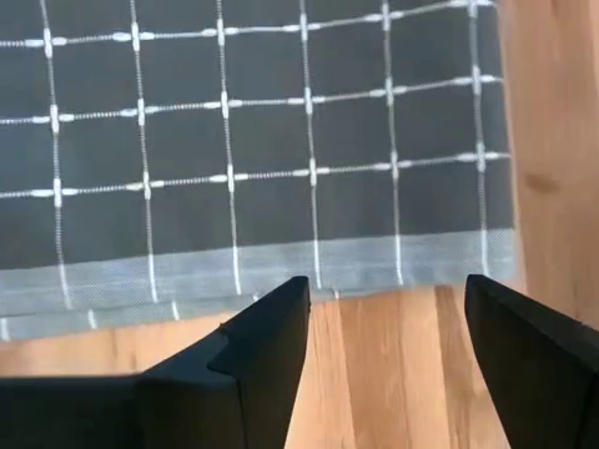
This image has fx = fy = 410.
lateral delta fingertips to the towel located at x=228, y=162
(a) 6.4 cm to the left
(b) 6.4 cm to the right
a
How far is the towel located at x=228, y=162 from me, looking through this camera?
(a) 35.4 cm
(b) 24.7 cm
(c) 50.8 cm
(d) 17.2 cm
d
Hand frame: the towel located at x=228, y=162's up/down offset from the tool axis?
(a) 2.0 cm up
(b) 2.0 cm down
a
